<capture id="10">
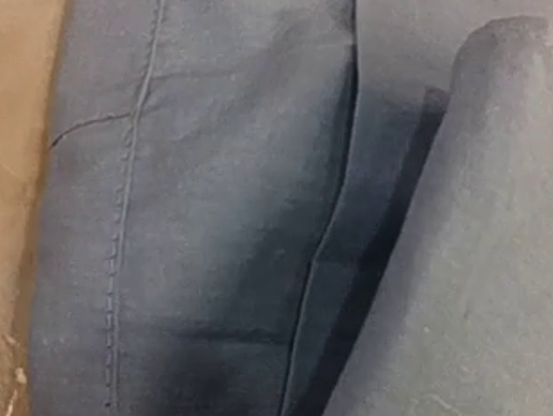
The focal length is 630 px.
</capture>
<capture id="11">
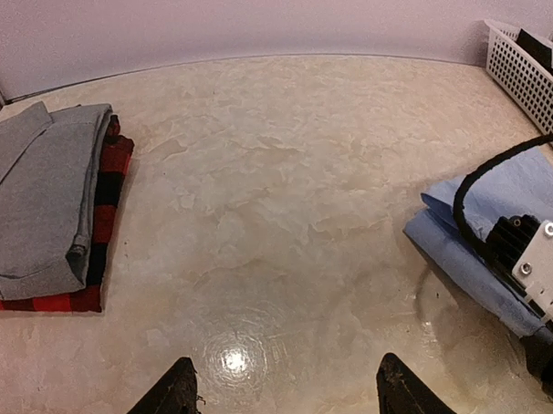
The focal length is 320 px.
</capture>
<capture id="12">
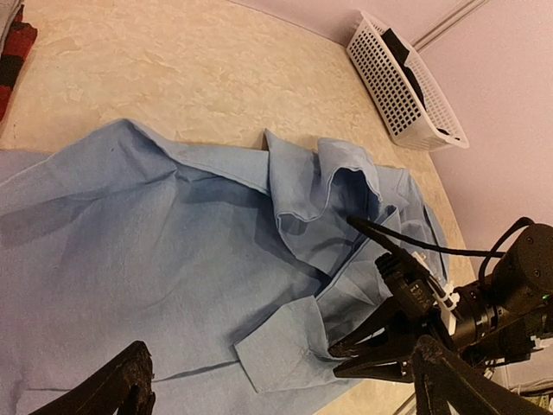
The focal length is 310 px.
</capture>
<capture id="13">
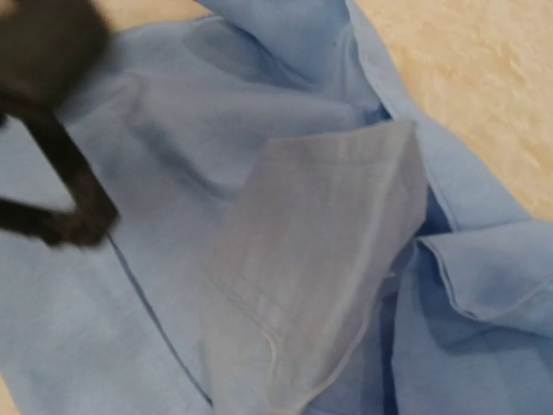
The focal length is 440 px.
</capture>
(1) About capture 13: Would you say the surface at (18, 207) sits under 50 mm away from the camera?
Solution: No.
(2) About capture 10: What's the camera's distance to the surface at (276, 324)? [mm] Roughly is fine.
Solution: Seen from the camera, the surface at (276, 324) lies at a depth of 125 mm.
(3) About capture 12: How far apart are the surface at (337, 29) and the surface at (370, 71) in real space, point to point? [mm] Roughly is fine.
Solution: The vector from the surface at (337, 29) to the surface at (370, 71) has a length of 152 mm.
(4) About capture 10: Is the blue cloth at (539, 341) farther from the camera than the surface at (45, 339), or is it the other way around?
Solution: Of the two, the blue cloth at (539, 341) and the surface at (45, 339), the farther is the blue cloth at (539, 341).
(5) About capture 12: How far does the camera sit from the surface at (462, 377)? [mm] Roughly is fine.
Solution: From where the picture was taken, the surface at (462, 377) is about 62 mm away.
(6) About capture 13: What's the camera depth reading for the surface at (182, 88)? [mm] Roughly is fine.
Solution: The surface at (182, 88) has a depth from the camera of 283 mm.
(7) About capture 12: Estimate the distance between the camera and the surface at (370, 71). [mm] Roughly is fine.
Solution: The distance between the camera and the surface at (370, 71) comes out to 590 mm.
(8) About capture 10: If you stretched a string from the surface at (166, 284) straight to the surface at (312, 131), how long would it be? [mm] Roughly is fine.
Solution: The 3D distance between the surface at (166, 284) and the surface at (312, 131) comes to 47 mm.
